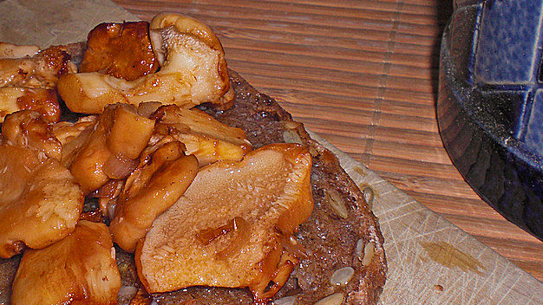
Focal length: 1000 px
### What's the overall length of the golden brown mushroom at (169, 81), in cm? Digits only.
3.8

### Length of the mushroom cap at (230, 222) (longest side), in cm? Digits only.
4.2

### What's the as-the-crow-flies distance from the pile of cooked mushrooms at (112, 166) to the mushroom cap at (230, 222), in cm? Digits only.
2.7

